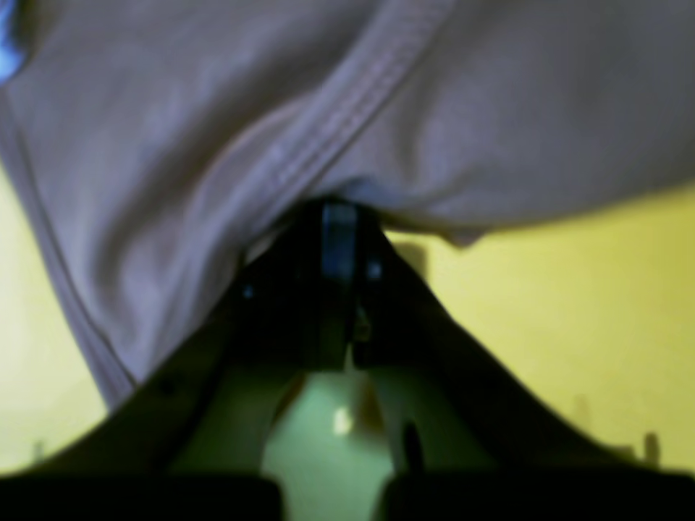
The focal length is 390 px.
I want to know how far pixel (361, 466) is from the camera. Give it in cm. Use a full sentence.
The camera sees pixel (361, 466) at a depth of 10.4 cm.
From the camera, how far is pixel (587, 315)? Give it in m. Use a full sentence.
Seen from the camera, pixel (587, 315) lies at a depth of 0.110 m.
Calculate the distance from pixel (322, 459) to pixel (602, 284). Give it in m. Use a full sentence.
The real-world distance between pixel (322, 459) and pixel (602, 284) is approximately 0.090 m.
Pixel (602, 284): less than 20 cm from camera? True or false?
True
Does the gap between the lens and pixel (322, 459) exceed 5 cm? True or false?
True
